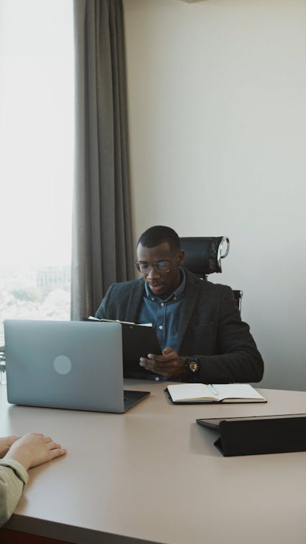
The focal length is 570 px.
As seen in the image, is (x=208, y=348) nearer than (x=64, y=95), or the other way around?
(x=208, y=348)

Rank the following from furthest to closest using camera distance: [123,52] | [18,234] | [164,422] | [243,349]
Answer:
[123,52], [18,234], [243,349], [164,422]

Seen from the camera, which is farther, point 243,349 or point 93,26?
point 93,26

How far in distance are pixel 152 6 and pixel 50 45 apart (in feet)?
2.86

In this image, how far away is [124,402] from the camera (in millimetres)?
1792

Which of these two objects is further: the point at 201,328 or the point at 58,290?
the point at 58,290

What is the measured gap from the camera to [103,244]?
3726mm

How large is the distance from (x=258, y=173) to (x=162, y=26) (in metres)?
1.24

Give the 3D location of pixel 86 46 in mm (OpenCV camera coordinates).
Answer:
(-420, -1425, 3603)

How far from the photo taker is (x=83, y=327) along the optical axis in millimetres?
1677

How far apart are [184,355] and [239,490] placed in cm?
133

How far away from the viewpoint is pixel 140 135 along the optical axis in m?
4.06

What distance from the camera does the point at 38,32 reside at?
11.5 ft

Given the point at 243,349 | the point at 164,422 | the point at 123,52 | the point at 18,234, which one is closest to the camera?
the point at 164,422

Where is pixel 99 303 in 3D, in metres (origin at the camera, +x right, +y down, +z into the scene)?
(-0.34, 0.20, 3.63)

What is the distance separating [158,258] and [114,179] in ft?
4.82

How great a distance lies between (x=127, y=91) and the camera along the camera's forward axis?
4067 millimetres

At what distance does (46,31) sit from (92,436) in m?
2.85

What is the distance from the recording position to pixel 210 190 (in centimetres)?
383

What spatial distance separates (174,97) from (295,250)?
4.40 feet

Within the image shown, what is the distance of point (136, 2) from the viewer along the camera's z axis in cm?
400

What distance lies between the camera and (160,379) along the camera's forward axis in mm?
2193

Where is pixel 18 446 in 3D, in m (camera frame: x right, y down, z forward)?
(-0.31, 0.40, 1.31)
